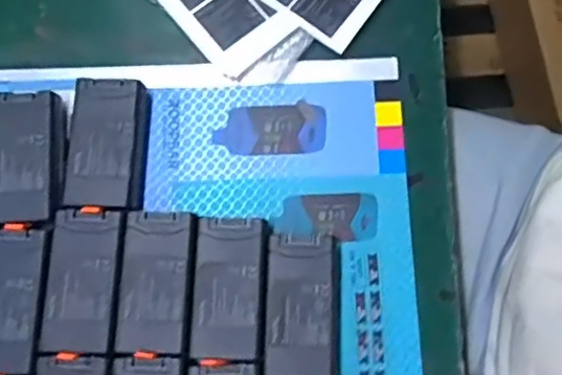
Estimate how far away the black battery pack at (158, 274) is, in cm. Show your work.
Edges: (159, 214), (148, 352)
Actual size ≈ 9.0 cm
Apparent size = sqrt((159 - 148)^2 + (352 - 214)^2) = 138 px
Focal length ≈ 620 px
Distance from the camera = focal length * actual size / apparent size = 620 * 9.0 / 138 = 40.4 cm
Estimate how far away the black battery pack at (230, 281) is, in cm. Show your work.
Edges: (230, 219), (223, 358)
Actual size ≈ 9.0 cm
Apparent size = sqrt((230 - 223)^2 + (358 - 219)^2) = 139 px
Distance from the camera = focal length * actual size / apparent size = 620 * 9.0 / 139 = 40.1 cm
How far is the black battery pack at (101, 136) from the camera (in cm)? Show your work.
Edges: (113, 80), (102, 207)
Actual size ≈ 8.7 cm
Apparent size = sqrt((113 - 102)^2 + (207 - 80)^2) = 127 px
Distance from the camera = focal length * actual size / apparent size = 620 * 8.7 / 127 = 42.5 cm
